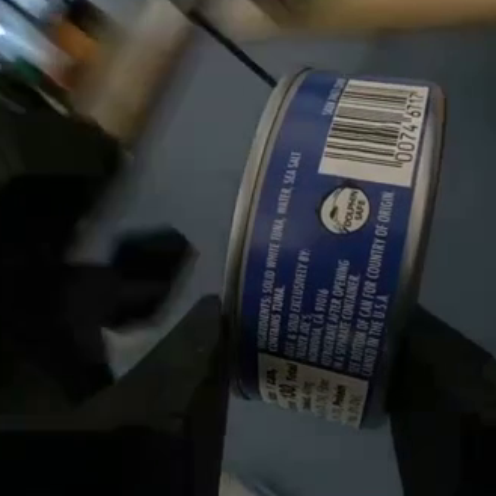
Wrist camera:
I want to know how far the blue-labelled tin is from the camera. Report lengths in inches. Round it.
4 inches

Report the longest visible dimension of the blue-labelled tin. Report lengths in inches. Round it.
3 inches

